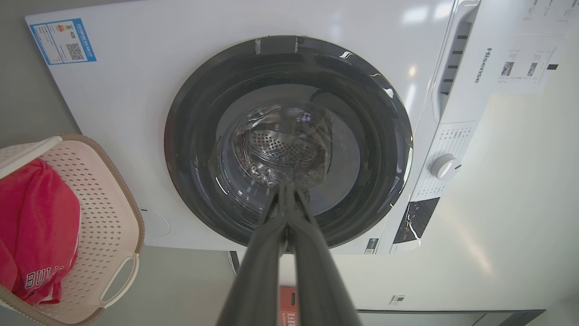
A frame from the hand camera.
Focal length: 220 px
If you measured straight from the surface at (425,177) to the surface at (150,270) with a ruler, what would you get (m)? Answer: 0.854 m
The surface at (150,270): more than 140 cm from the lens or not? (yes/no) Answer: no
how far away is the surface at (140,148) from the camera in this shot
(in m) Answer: 0.466 m
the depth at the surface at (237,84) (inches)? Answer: 15.1 in
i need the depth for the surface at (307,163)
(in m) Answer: 0.534 m
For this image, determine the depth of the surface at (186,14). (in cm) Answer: 32.7 cm
